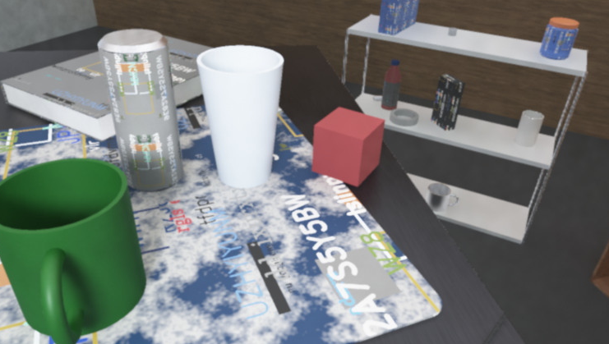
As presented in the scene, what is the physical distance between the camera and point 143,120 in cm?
39.0

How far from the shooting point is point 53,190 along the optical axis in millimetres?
321

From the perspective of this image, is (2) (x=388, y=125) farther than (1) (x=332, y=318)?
Yes

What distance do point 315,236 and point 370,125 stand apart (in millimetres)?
128

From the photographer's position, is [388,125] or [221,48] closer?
[221,48]

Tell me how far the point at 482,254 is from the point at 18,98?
148.2cm

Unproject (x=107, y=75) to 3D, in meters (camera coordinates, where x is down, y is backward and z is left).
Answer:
(-0.076, -0.376, 0.155)

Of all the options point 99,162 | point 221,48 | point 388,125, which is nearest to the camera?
point 99,162

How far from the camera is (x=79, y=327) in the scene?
275 mm

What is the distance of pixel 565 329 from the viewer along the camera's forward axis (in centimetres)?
137.1

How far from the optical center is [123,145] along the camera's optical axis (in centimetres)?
40.7

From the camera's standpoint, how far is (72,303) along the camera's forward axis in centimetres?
28.3

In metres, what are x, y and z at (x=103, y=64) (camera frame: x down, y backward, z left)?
(-0.084, -0.373, 0.156)

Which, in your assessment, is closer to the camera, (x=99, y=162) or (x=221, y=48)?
(x=99, y=162)

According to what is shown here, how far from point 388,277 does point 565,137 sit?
2440 mm

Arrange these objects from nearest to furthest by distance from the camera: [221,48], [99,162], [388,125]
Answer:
[99,162] → [221,48] → [388,125]

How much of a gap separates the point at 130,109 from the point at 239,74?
3.68 inches

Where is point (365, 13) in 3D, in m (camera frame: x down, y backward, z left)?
(-0.901, -2.705, -0.347)

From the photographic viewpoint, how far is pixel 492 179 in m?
2.05

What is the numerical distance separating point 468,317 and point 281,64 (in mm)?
242

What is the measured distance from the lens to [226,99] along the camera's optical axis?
1.273 ft

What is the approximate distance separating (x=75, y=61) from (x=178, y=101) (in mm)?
158

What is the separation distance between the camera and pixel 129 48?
36.1 cm
